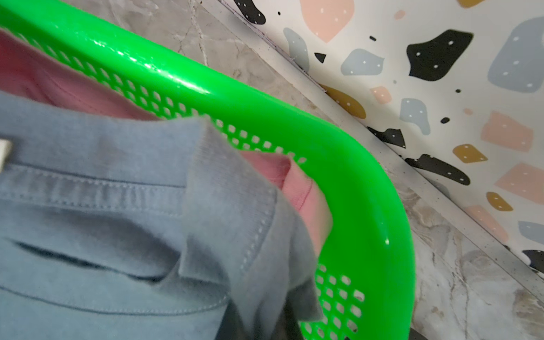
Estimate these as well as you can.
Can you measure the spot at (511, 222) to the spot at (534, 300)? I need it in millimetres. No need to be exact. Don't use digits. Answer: Seventy-four millimetres.
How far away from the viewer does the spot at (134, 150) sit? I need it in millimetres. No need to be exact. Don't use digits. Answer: Ninety-seven millimetres.
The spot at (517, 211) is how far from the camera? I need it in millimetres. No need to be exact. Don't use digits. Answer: Two hundred twenty-six millimetres.
